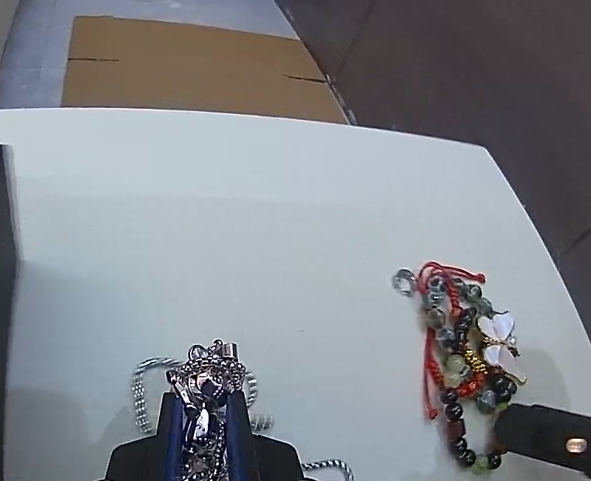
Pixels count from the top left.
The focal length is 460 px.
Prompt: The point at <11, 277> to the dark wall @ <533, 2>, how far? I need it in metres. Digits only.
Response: 0.836

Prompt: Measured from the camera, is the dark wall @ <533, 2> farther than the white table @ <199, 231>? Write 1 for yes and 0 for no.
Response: 1

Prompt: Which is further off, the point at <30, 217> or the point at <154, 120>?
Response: point at <154, 120>

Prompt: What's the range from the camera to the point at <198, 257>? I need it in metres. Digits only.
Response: 0.184

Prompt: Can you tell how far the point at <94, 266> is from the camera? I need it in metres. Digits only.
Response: 0.163

